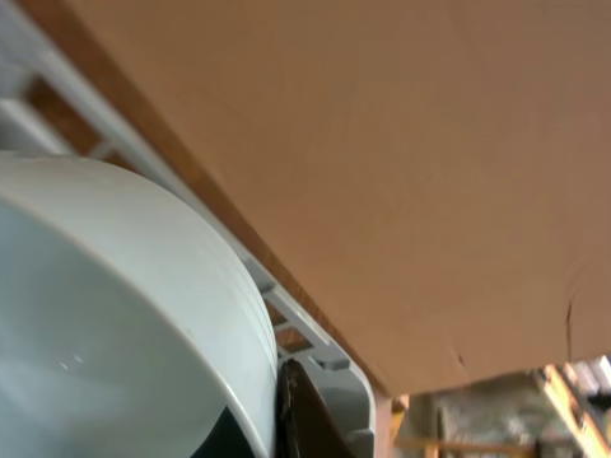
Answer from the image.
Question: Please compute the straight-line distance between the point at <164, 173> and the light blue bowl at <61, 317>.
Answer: 137mm

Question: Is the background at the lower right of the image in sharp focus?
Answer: No, the background at the lower right is blurry.

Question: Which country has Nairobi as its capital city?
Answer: Kenya

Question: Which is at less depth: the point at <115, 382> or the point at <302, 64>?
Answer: the point at <115, 382>

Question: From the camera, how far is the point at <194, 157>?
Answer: 421mm

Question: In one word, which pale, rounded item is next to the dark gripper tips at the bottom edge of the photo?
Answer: Bowl

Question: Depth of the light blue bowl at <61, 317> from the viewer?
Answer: 126mm

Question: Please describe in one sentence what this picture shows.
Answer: The picture shows a close view of a pale bowl beside a light-coloured slotted rack, with a large plain brown surface to the right and dark gripper tips at the bottom edge.

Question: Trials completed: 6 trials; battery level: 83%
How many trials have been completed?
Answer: 6 trials have been completed.

